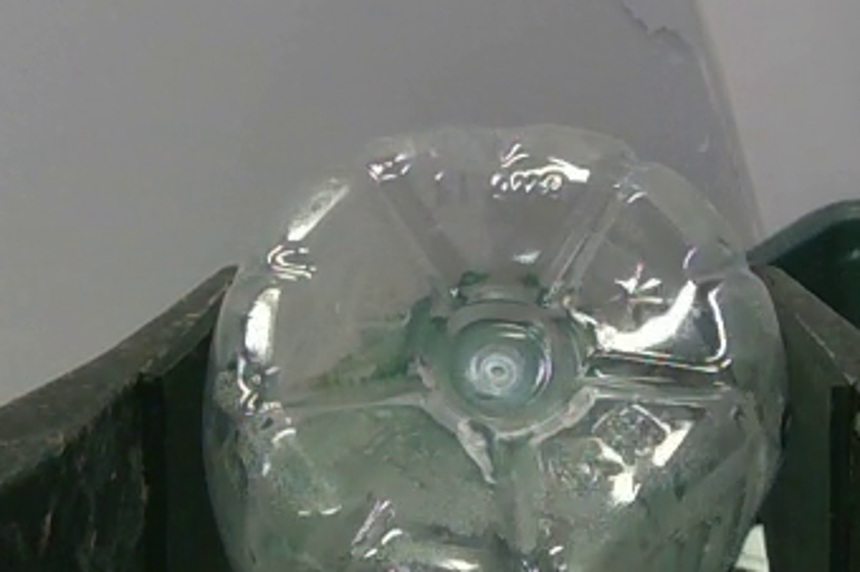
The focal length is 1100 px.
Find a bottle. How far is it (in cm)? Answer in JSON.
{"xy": [494, 423], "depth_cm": 11.0}
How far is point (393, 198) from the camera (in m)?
0.122
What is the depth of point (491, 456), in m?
0.108
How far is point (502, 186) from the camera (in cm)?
12.3
